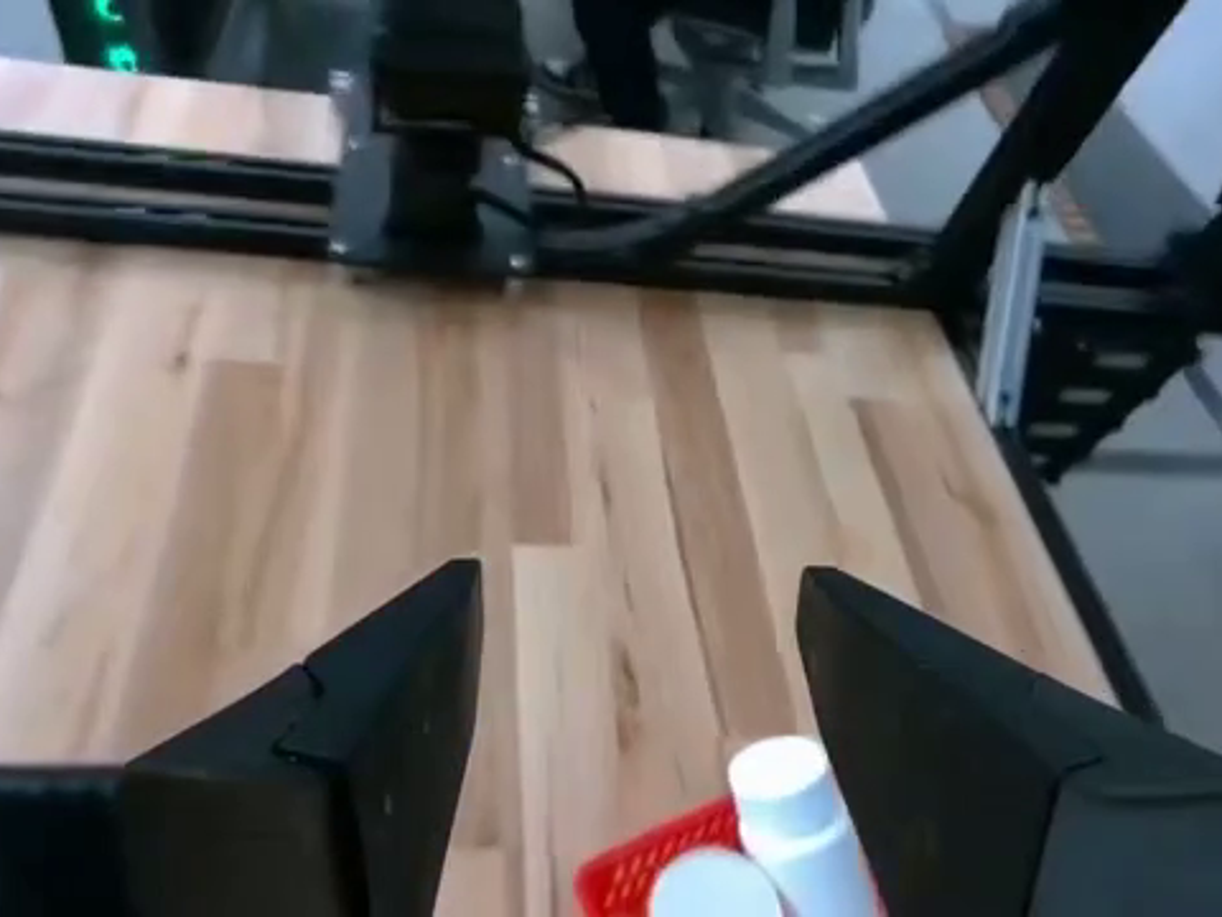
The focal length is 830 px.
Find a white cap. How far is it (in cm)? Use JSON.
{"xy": [785, 790], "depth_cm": 28.1}
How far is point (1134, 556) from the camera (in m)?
1.710
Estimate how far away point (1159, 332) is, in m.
0.636
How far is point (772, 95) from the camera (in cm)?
204.6
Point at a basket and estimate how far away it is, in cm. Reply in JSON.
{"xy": [614, 880], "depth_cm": 28.4}
